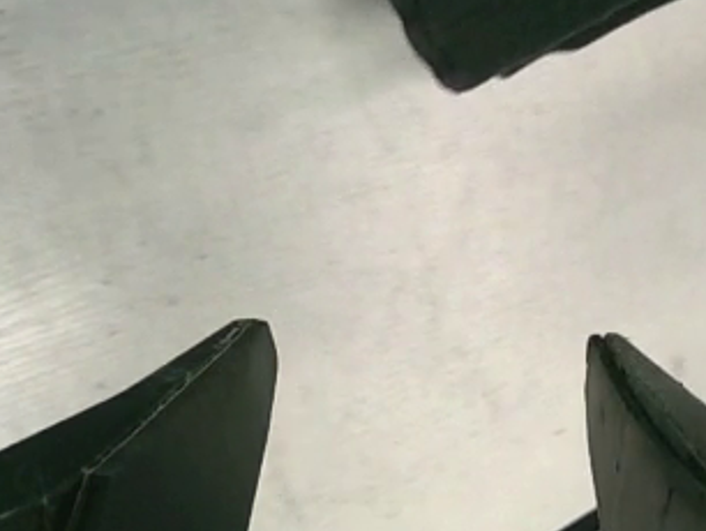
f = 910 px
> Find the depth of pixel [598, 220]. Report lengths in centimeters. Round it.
roughly 44 cm
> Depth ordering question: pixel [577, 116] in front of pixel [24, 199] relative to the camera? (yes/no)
no
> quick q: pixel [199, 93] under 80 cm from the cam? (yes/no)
yes
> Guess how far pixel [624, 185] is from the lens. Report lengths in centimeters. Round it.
roughly 45 cm
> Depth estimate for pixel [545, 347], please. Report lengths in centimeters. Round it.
roughly 44 cm
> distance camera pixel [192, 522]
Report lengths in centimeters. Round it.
roughly 11 cm
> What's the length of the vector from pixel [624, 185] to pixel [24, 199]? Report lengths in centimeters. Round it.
roughly 28 cm
